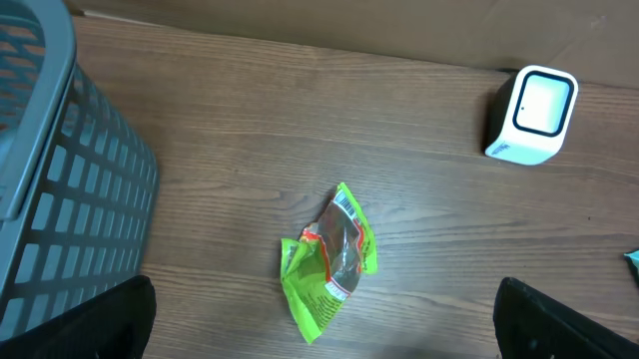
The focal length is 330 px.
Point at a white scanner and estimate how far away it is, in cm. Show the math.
Position in the image: (532, 114)
Opposite edges: (517, 163), (545, 67)
Size in the image = sqrt((545 - 517)^2 + (163 - 67)^2) = 100 px
Actual size ≈ 14.1 cm
Depth = focal length * actual size / size in the image = 330 * 14.1 / 100 = 46.5 cm
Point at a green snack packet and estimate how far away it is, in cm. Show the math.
Position in the image: (330, 259)
Opposite edges: (300, 236), (352, 291)
Size in the image = sqrt((352 - 300)^2 + (291 - 236)^2) = 76 px
Actual size ≈ 10.2 cm
Depth = focal length * actual size / size in the image = 330 * 10.2 / 76 = 44.3 cm
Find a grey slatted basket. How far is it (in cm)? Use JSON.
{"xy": [61, 189], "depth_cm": 25.5}
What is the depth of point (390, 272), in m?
0.462
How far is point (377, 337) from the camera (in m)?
0.440
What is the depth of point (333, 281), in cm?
39.3
